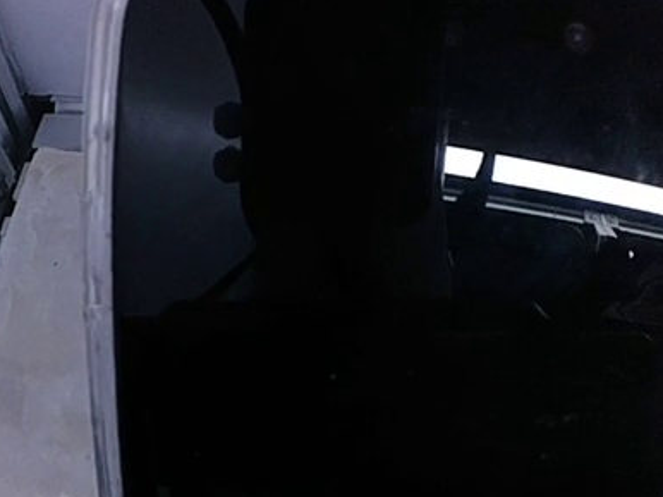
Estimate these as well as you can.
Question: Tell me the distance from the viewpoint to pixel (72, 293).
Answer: 8.3 inches from the camera.

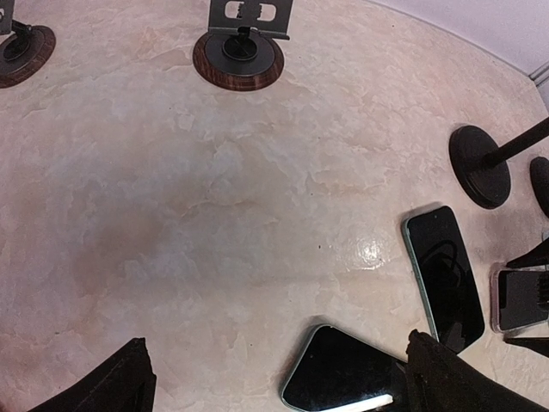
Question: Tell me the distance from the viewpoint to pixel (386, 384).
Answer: 8.3 inches from the camera.

